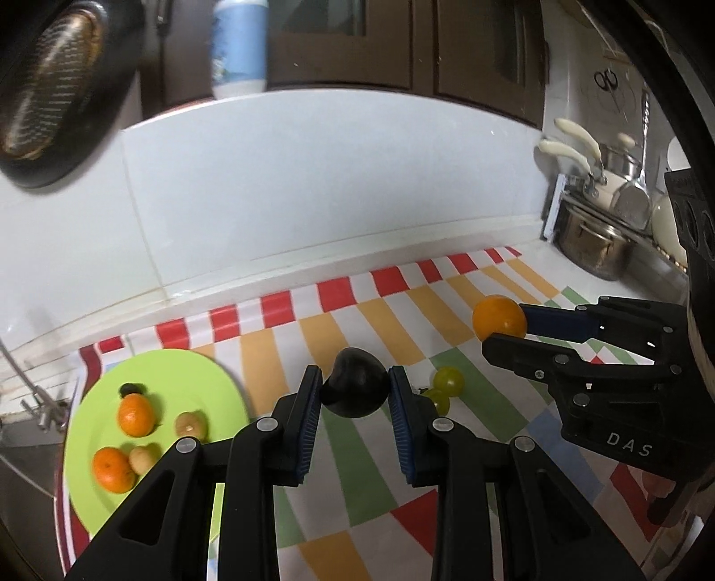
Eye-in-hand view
[INFO] depth excess of the striped tablecloth at (x=367, y=473) over the dark plum at (x=355, y=388): 7 centimetres
[INFO] 3D dist the white backsplash at (x=312, y=188) to the green fruits at (x=447, y=381): 24 centimetres
[INFO] range the striped tablecloth at (x=367, y=473) to the dark plum at (x=355, y=388): 11 centimetres
[INFO] point (x=485, y=200) rearward offset from point (x=311, y=531): 27 centimetres
[INFO] point (x=313, y=109) vs the white backsplash at (x=312, y=188) nearer camera: point (x=313, y=109)
[INFO] camera-to-point (x=357, y=85) distance: 28 centimetres
[INFO] the green fruits at (x=447, y=381) range from camera: 22 centimetres
